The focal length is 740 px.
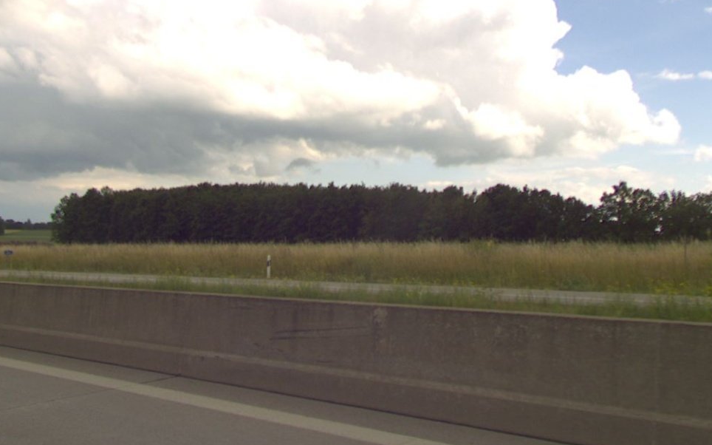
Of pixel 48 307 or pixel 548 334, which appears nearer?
pixel 548 334

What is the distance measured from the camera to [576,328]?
560 cm

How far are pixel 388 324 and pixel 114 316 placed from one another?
13.2 feet

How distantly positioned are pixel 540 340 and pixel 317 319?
86.1 inches

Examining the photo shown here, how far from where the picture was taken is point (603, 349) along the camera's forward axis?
547cm

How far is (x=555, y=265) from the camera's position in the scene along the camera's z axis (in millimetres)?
28791

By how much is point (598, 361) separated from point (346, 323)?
228 centimetres

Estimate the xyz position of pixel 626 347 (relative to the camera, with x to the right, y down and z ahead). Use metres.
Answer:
(1.90, 0.85, 5.39)

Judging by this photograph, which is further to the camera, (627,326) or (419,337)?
(419,337)

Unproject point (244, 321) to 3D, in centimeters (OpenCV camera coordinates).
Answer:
(-117, 99, 755)

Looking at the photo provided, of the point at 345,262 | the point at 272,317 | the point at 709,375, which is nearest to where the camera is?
the point at 709,375

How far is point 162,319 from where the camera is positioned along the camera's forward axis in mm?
8355

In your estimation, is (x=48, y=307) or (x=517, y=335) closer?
(x=517, y=335)

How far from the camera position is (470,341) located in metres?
6.04

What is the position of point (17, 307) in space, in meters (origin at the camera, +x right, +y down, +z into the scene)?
(-4.88, 1.18, 10.22)

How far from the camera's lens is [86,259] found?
150 feet

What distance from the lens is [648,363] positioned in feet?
17.2

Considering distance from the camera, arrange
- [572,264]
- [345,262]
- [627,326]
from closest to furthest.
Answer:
[627,326] → [572,264] → [345,262]

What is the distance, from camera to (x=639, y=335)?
5.32 meters

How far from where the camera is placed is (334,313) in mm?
6909

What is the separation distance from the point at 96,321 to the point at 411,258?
26.2m

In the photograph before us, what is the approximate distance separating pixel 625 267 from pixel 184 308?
23.5 m

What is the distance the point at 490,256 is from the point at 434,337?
26.5m
